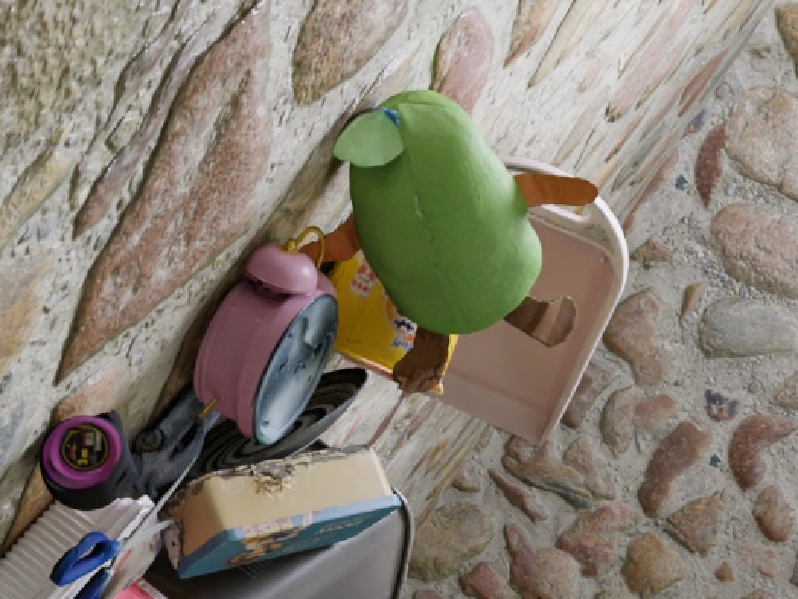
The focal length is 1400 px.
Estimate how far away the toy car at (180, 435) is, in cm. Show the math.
Edge pixels: (214, 412), (133, 494)
True size ≈ 8.7 cm
Apparent size = √((214 − 133)² + (494 − 412)²) = 115 px
Distance from the camera = focal length × true size ÷ apparent size = 1400 × 8.7 ÷ 115 = 105.9 cm
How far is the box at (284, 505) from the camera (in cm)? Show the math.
Edge pixels: (164, 545), (395, 491)
True size ≈ 17.8 cm
Apparent size = √((395 − 164)² + (545 − 491)²) = 237 px
Distance from the camera = focal length × true size ÷ apparent size = 1400 × 17.8 ÷ 237 = 105.1 cm
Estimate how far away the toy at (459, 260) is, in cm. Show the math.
Edge pixels: (426, 89), (426, 392)
True size ≈ 22.2 cm
Apparent size = 392 − 89 = 303 px
Distance from the camera = focal length × true size ÷ apparent size = 1400 × 22.2 ÷ 303 = 102.6 cm
